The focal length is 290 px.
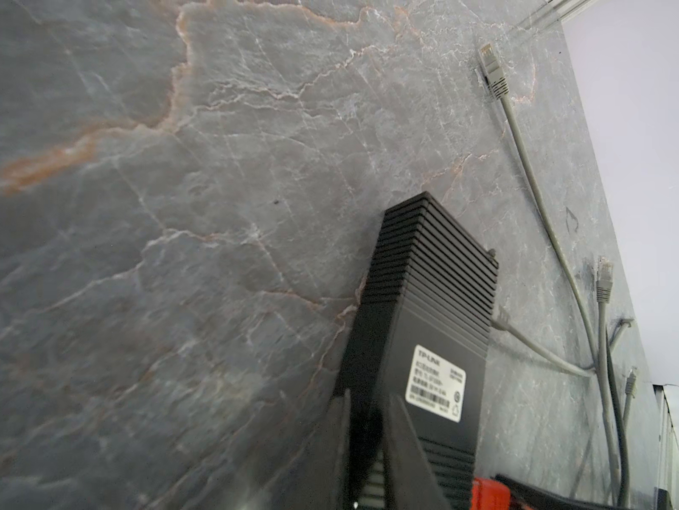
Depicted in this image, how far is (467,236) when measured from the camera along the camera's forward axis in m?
0.138

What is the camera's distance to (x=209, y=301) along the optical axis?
96 millimetres

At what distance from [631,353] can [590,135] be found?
34.0 centimetres

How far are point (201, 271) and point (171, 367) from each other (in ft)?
0.090

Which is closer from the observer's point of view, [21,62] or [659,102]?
[21,62]

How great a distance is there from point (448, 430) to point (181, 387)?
0.099m

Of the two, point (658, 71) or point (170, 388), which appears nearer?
point (170, 388)

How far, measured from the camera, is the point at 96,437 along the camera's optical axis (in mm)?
78

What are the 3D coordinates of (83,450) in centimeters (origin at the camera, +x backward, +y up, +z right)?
(-7.7, -4.5, -6.3)

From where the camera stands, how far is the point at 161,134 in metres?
0.095

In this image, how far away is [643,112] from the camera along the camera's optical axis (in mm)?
445

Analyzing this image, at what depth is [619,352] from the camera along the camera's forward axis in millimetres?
380

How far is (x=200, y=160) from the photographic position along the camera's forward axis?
101 mm

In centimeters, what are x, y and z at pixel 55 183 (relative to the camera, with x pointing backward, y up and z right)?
(-8.0, 1.7, -7.4)

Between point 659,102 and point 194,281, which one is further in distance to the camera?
point 659,102

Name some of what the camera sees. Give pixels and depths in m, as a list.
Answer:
- worktop (168, 221): 0.093 m

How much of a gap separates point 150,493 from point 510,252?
24.4 centimetres

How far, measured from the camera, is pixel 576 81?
1.491 feet
